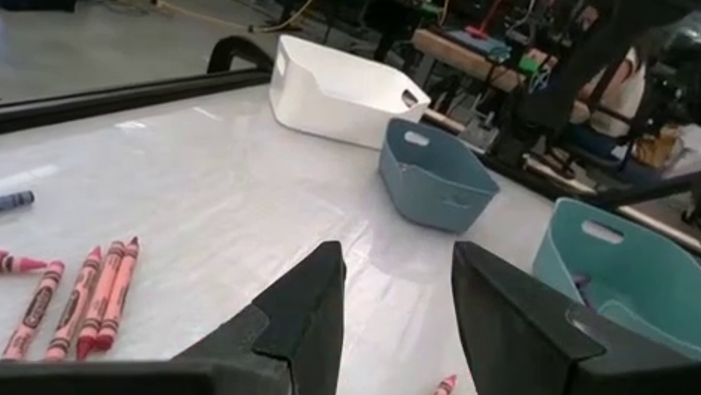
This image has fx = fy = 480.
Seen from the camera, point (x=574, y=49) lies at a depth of 57.1 cm.
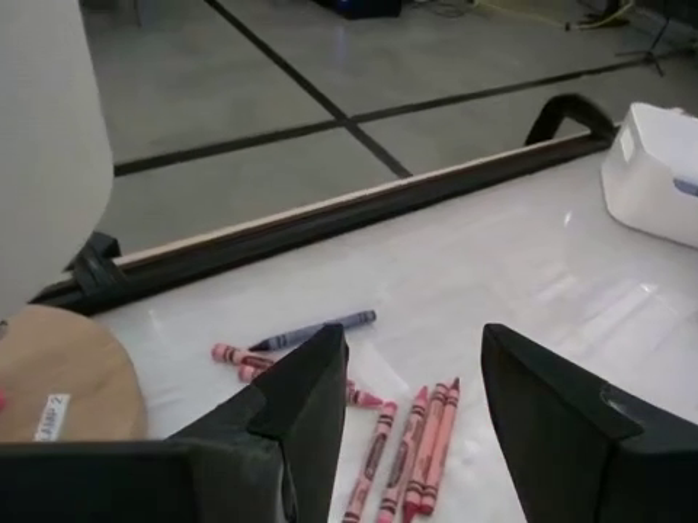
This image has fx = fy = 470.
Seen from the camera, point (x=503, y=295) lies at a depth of 38.0 cm.
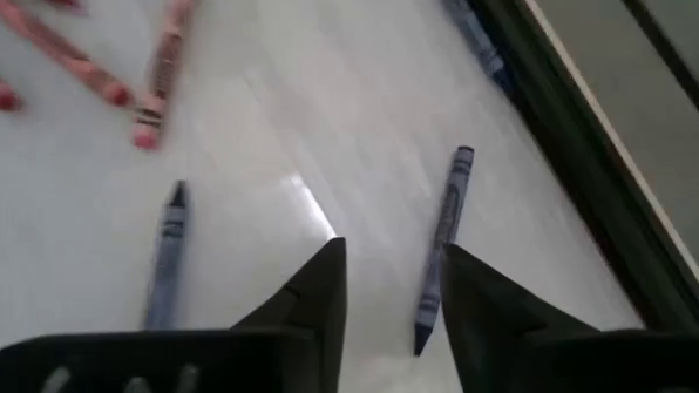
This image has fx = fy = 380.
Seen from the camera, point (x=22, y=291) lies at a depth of 15.2 cm.
